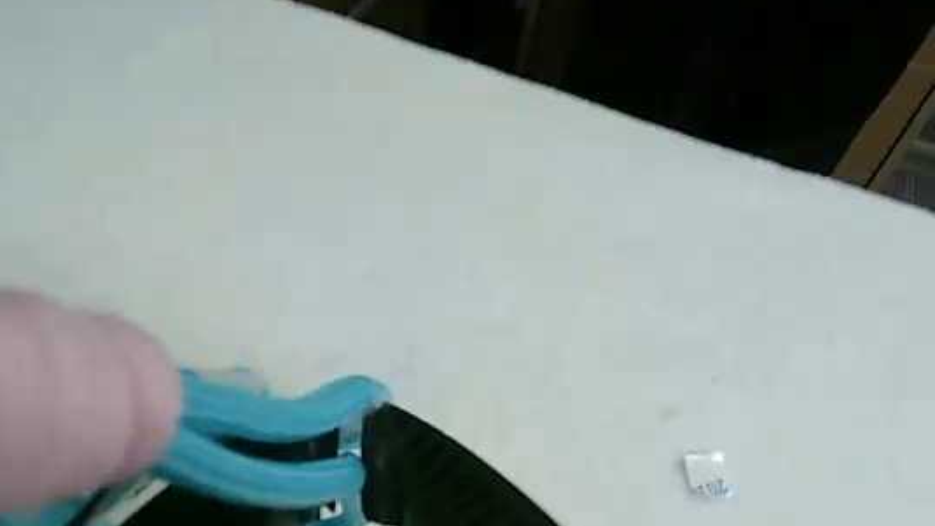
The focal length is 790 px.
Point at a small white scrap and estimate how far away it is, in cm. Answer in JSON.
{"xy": [708, 472], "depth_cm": 23.9}
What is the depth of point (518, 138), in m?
0.33
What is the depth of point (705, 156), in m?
0.33
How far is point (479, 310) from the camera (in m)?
0.27
